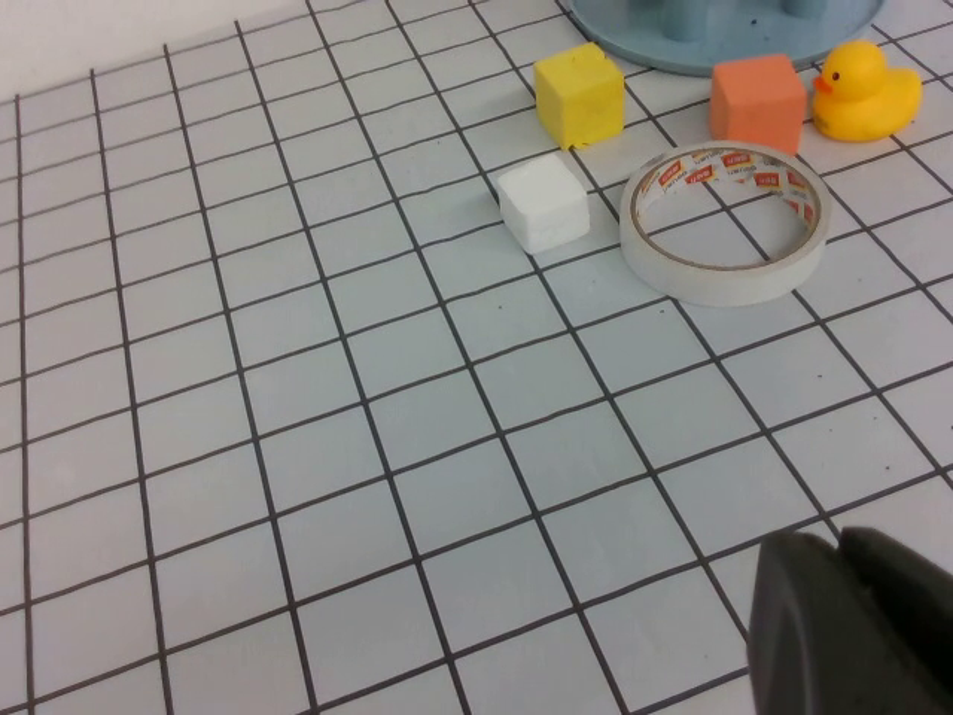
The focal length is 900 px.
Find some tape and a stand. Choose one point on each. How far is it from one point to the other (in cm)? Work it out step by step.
Tape: pixel (721, 221), depth ≈ 42.9 cm
Stand: pixel (700, 57), depth ≈ 50.9 cm
Difference in the image plane ≈ 10.4 cm
Depth difference = 50.9 − 42.9 = 8.0 cm
Distance = √(difference in the image plane² + depth difference²) = √(10.4² + 8.0²) = 13.1 cm
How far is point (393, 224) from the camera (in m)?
0.455
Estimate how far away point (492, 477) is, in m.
0.355
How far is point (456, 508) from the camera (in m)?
0.348
